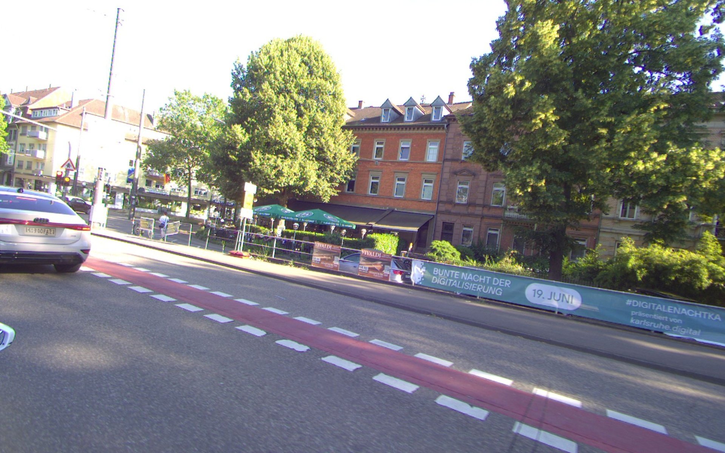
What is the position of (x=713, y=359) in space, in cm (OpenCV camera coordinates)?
(657, 223, 701)

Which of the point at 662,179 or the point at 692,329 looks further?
the point at 662,179

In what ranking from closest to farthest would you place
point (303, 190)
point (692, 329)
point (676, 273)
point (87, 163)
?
point (692, 329), point (676, 273), point (303, 190), point (87, 163)

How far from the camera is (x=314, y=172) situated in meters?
32.7

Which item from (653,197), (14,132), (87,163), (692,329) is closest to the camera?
(692,329)

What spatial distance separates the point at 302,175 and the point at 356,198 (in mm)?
8076

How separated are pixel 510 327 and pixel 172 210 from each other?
7073 cm

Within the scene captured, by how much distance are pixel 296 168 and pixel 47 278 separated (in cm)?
2419

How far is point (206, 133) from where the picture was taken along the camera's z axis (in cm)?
4387

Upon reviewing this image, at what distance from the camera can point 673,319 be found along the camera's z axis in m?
8.41

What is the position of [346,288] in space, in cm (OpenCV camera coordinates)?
(-49, 137, 1031)

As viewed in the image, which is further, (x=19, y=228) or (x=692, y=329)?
(x=692, y=329)

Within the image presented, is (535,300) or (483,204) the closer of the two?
(535,300)

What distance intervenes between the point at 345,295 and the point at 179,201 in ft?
221

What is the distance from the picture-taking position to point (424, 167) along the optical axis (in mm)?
34472

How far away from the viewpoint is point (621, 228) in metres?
26.8

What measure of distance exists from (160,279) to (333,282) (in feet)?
15.2

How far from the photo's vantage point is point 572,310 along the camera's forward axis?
9.38m

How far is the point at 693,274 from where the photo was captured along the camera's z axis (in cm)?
1933

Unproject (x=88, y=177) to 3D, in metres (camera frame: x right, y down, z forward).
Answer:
(-43.06, -8.96, 58.30)

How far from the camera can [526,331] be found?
302 inches

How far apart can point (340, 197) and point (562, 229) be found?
2498 cm

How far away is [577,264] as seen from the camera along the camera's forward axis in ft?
91.3
